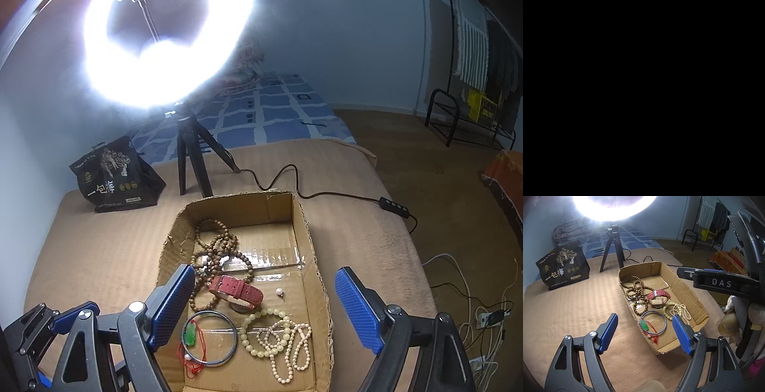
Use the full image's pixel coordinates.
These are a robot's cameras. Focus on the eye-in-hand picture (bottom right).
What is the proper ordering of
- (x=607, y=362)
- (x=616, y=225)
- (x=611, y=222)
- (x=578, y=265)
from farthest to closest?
(x=578, y=265) > (x=616, y=225) > (x=611, y=222) > (x=607, y=362)

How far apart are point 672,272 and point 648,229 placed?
62.33 inches

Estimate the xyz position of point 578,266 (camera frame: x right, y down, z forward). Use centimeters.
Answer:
(-24.8, -9.5, 28.3)

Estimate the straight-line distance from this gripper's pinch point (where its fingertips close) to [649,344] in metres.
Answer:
0.066

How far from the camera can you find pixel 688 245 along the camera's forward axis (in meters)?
1.683

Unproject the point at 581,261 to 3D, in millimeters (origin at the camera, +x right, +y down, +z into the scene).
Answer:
(-236, -111, 278)

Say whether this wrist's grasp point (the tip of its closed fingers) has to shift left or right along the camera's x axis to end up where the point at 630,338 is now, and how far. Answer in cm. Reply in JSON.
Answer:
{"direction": "left", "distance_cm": 3.4}

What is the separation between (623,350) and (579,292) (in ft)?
0.817

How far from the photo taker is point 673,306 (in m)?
0.281

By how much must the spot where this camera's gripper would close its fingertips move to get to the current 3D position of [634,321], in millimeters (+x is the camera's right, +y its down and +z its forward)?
(-25, 48, 111)

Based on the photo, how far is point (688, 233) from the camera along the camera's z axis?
161.8 centimetres

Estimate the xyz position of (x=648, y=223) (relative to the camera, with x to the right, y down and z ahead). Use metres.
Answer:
(0.066, -1.221, 1.364)

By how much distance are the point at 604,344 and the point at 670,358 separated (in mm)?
194

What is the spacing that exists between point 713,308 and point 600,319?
41.0cm

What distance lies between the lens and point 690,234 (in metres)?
1.654

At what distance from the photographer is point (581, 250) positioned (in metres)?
0.256

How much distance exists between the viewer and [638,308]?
26.5 centimetres

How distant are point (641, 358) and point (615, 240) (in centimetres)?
35.5

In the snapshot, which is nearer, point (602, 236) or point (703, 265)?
point (602, 236)

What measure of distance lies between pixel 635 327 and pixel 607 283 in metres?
0.189

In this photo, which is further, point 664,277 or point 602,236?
point 602,236

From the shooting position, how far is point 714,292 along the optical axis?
85.8 cm

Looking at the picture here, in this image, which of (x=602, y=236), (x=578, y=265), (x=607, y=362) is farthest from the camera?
(x=602, y=236)

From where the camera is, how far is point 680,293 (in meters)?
0.290

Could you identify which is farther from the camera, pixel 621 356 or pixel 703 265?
pixel 703 265

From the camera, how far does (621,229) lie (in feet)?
3.023

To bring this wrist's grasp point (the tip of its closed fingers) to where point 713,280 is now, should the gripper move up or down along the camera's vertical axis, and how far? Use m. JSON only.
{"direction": "up", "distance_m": 0.046}
